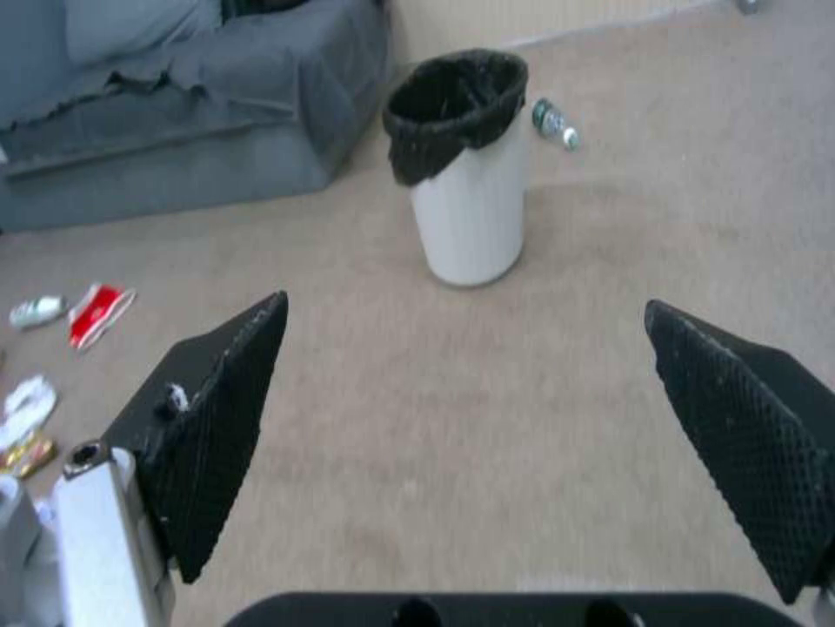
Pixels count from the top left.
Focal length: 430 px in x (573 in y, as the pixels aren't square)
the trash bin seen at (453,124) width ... 9 in
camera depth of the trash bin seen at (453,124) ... 25 in
